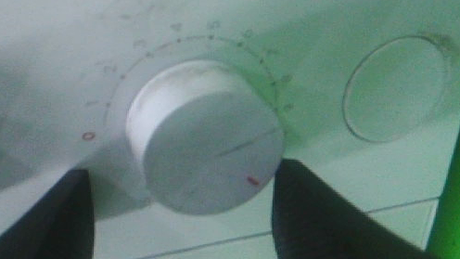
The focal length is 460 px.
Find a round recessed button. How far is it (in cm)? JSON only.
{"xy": [397, 89], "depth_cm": 13.6}
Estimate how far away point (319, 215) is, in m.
0.088
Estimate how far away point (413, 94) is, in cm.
13.8
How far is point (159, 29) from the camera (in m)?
0.111
